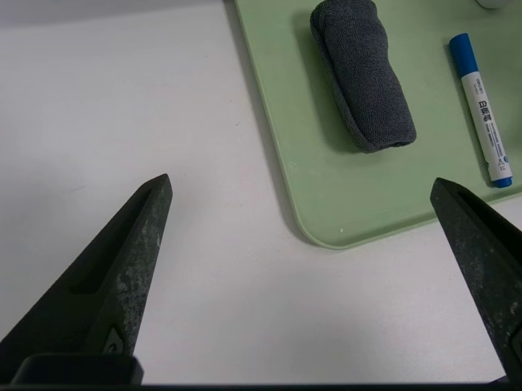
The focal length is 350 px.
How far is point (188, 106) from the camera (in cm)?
27.4
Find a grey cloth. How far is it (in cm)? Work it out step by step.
Location: (347, 27)
Edges: (331, 84), (389, 64)
Span in pixels = √((389 - 331)² + (84 - 64)²) = 61 px
Actual span ≈ 4.5 cm
Distance from the camera = focal length × actual span / span in pixels = 350 × 4.5 / 61 = 25.8 cm
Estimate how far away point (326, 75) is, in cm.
30.0
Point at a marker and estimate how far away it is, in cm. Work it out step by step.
Location: (460, 45)
Edges: (458, 35), (504, 187)
Span in pixels = √((504 - 458)² + (187 - 35)²) = 159 px
Actual span ≈ 14.4 cm
Distance from the camera = focal length × actual span / span in pixels = 350 × 14.4 / 159 = 31.7 cm
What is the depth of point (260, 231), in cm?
26.9
